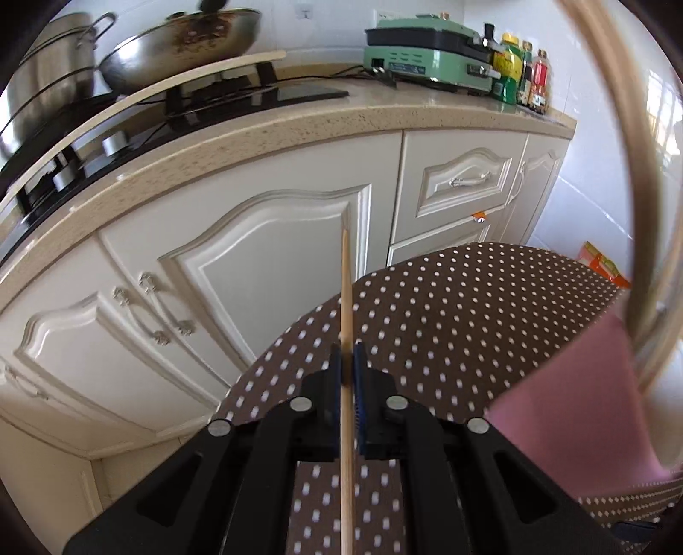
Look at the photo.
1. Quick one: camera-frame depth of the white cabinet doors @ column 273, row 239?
33.5 cm
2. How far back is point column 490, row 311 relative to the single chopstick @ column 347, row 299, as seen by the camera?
3.7 cm
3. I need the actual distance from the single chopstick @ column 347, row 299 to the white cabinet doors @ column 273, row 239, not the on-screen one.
22.5 cm
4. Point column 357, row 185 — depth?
34.0 cm
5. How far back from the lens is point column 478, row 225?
59.7 cm
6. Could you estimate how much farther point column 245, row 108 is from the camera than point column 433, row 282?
7.2 cm
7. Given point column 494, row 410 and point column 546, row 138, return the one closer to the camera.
point column 494, row 410
